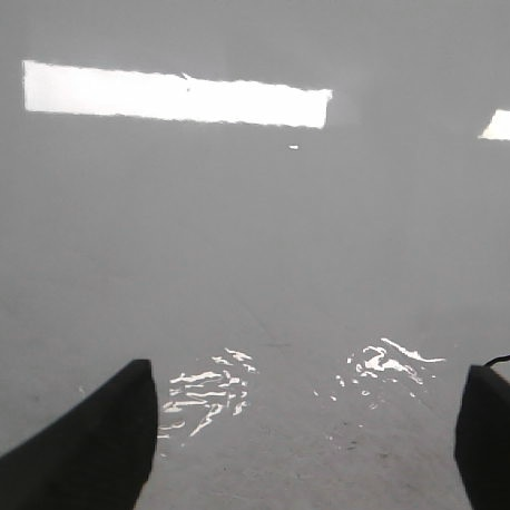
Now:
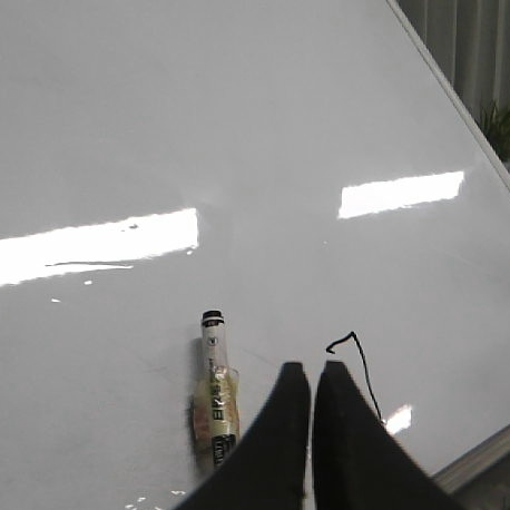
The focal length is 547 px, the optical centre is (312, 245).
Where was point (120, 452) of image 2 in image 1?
[212, 444]
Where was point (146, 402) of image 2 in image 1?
[255, 386]
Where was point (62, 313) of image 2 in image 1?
[183, 246]
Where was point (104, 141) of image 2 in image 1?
[282, 18]
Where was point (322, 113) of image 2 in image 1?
out of view
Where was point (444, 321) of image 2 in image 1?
out of view
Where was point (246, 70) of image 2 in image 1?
out of view
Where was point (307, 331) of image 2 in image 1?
[466, 337]
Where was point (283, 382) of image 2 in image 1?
on the gripper
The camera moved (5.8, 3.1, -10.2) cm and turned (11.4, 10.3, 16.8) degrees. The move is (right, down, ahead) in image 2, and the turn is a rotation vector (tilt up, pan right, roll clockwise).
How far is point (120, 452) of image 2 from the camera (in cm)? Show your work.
Match in image 1: (212, 444)
Lens distortion: small
Corrected for the turn = (212, 444) rotated by (-11.4, -10.3, -16.8) degrees = (181, 630)
Shift in y = 630 − 452 = 178 px
Pixels from centre = 630 − 245 = 385 px
Depth = (focal length × move down − pixels from centre × move ahead) / shift = (547 × 3.1 − 385 × (-10.2)) / 178 = (1695.7 − (-3927)) / 178 = 5622.7 / 178 = 31.6 cm
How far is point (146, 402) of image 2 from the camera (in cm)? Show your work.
Match in image 1: (255, 386)
Lens distortion: small
Corrected for the turn = (255, 386) rotated by (-11.4, -10.3, -16.8) degrees = (211, 542)
Shift in y = 542 − 402 = 140 px
Pixels from centre = 542 − 245 = 297 px
Depth = (focal length × move down − pixels from centre × move ahead) / shift = (547 × 3.1 − 297 × (-10.2)) / 140 = (1695.7 − (-3029.4)) / 140 = 4725.1 / 140 = 33.8 cm
